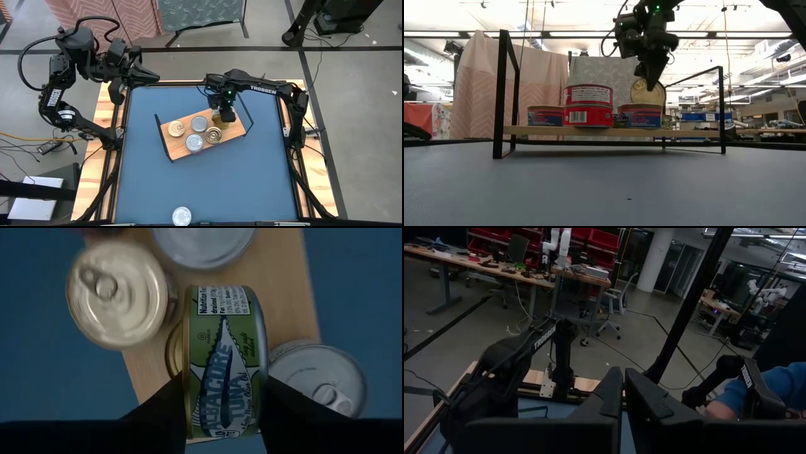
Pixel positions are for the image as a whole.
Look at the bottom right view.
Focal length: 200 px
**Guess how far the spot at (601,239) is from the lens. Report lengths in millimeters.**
4094

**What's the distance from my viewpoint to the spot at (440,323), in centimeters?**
248.4

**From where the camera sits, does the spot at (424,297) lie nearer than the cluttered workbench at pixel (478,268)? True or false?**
False.

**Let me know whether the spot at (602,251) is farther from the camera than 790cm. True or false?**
False.

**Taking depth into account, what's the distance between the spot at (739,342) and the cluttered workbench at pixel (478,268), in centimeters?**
554.7

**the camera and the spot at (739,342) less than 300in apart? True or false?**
True.

